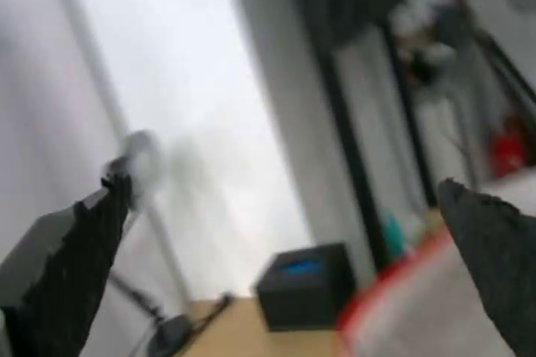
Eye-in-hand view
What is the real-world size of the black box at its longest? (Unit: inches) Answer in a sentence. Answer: My estimate is 8.7 in.
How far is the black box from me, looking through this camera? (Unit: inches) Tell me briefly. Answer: Estimated at 30.2 in.
